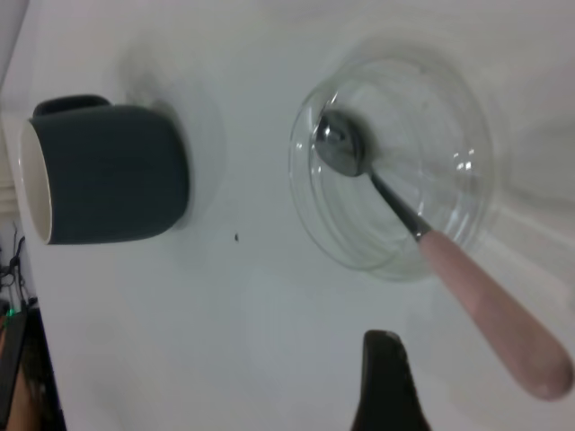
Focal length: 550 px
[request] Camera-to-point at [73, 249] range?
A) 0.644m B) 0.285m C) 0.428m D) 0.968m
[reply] A
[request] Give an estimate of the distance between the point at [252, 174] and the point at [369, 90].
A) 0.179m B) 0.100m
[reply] B
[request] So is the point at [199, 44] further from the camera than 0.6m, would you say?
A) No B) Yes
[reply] A
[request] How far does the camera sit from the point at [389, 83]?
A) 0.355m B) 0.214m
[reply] B
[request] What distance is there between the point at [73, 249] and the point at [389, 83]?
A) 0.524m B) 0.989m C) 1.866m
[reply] A
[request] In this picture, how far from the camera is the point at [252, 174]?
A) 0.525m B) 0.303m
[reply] B
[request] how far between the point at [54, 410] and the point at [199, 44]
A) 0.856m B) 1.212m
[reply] B
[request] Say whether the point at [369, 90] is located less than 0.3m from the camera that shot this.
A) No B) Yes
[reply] B
